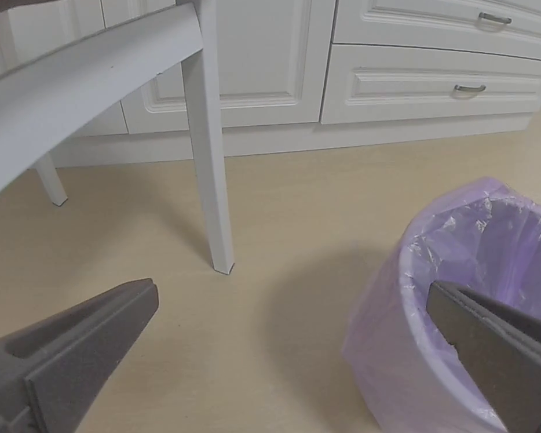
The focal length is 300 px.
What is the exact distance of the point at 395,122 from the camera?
0.666 metres

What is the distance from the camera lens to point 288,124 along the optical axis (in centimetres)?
61.8

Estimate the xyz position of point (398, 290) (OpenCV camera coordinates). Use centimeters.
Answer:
(9.1, 5.6, 20.9)

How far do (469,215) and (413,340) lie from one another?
0.495 feet

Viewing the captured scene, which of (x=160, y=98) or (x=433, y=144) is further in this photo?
(x=433, y=144)

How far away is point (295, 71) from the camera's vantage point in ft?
1.703

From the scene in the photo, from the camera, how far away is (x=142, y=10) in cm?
38.8

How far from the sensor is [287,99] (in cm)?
56.6

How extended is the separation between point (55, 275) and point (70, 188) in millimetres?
209

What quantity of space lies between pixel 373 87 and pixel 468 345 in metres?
0.609

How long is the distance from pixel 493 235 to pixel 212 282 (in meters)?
0.384

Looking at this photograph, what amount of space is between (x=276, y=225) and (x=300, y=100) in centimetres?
25.4

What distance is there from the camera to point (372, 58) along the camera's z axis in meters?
0.517

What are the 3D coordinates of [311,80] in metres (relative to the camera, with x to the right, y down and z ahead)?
(0.080, -0.261, 0.538)

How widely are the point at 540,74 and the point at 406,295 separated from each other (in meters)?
0.918

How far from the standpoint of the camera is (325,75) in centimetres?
53.4

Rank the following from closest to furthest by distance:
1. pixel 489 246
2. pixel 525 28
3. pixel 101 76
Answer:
pixel 101 76 < pixel 489 246 < pixel 525 28

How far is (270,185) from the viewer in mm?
615

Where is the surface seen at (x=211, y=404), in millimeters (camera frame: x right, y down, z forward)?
(-74, 236, 356)

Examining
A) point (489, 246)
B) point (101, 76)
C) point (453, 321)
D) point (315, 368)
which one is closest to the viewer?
point (453, 321)

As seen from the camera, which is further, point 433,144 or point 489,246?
point 433,144

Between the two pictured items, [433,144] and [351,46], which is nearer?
[351,46]

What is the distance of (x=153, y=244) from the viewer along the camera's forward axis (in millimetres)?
509
